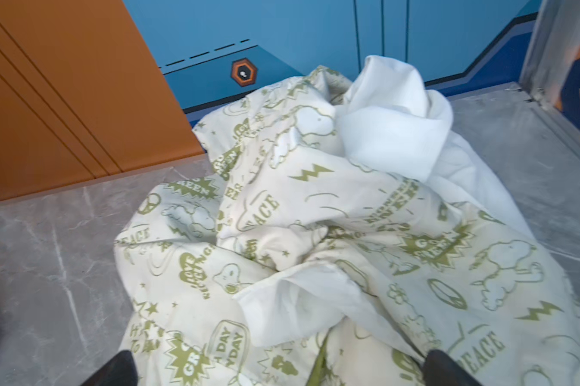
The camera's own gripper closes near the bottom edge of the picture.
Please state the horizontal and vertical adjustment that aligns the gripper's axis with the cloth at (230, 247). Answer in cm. 4.4 cm left; 7.2 cm down
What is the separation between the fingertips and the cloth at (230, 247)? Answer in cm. ~18.3 cm
